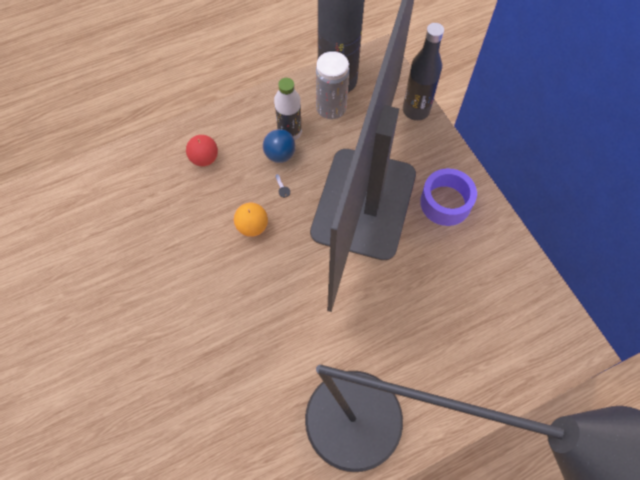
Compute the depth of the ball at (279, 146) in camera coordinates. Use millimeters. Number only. 1173
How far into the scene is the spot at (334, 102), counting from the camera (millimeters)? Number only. 1216
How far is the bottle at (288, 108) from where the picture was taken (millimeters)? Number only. 1153
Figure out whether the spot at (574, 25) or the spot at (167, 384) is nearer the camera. spot at (167, 384)
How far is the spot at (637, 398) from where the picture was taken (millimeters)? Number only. 1791
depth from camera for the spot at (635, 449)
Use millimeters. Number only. 631
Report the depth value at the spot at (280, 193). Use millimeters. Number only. 1196
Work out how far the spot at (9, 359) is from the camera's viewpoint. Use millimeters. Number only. 1059
